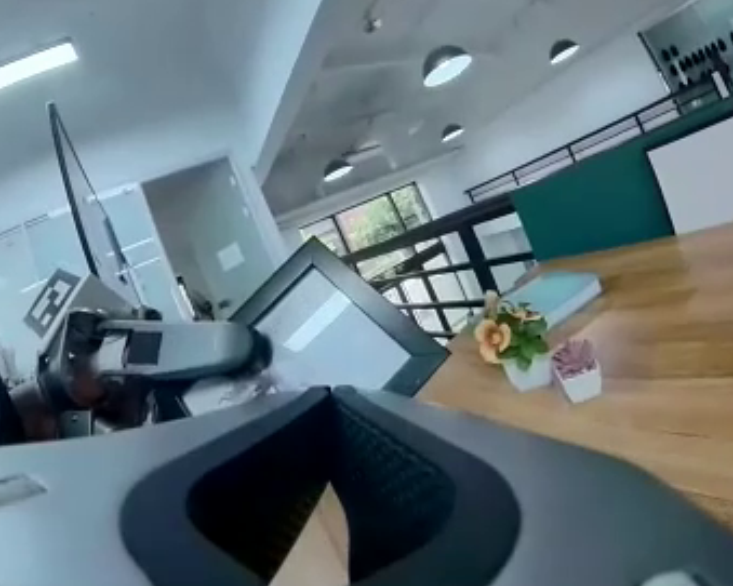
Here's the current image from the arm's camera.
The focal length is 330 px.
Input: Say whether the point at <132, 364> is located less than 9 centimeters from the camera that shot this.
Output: no
